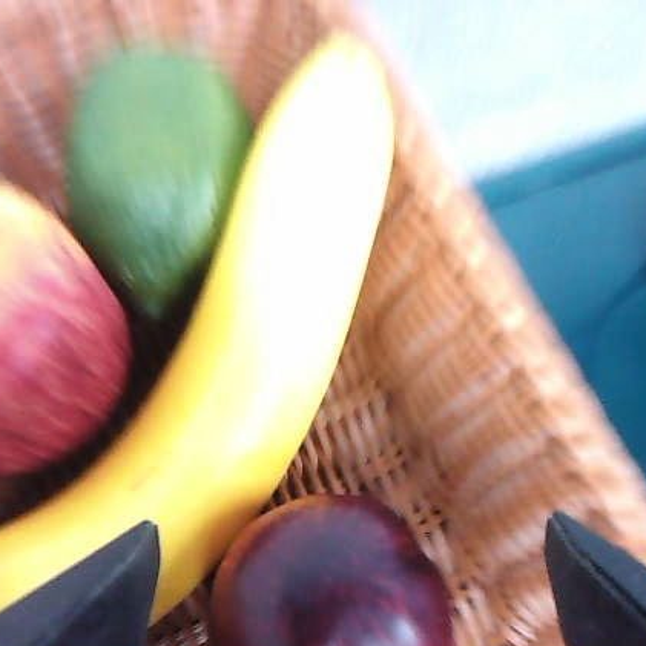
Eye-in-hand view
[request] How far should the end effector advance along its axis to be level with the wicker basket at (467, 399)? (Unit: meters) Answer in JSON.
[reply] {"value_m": 0.084}
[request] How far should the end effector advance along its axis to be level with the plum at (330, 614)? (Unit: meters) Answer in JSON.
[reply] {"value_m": 0.019}
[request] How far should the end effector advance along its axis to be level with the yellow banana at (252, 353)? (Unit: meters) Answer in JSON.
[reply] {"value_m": 0.071}
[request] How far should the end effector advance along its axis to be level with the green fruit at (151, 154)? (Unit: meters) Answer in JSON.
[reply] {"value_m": 0.103}
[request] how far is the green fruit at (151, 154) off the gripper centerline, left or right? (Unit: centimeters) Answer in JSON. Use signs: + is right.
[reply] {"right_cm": -5.9}
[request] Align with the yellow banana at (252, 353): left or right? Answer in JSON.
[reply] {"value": "left"}
